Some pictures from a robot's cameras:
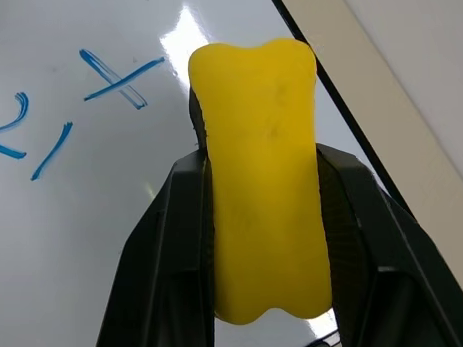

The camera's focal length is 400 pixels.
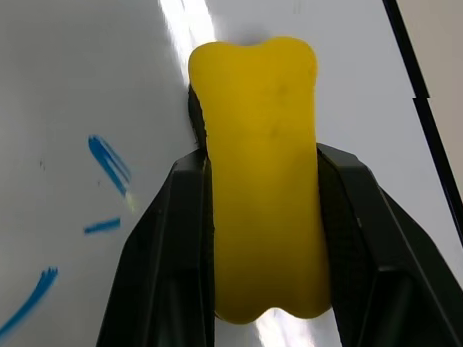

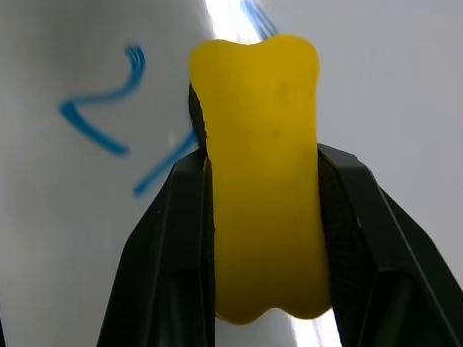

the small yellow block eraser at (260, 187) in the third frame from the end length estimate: 2.3 in
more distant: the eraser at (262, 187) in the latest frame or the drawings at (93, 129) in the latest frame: the drawings
